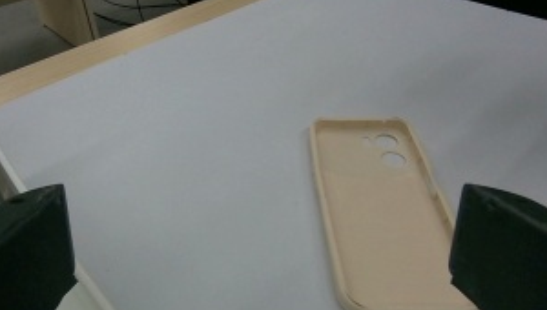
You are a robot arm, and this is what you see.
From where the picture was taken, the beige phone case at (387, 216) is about 10.9in away.
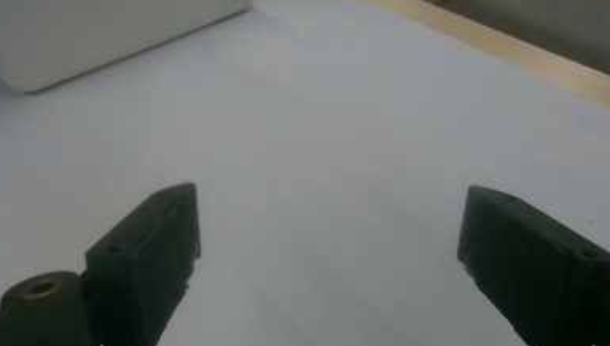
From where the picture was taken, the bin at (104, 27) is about 12.0in away.
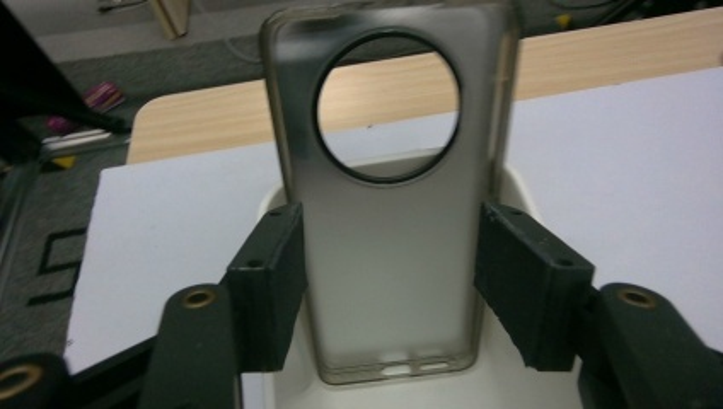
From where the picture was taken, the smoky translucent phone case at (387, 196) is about 5.6in away.
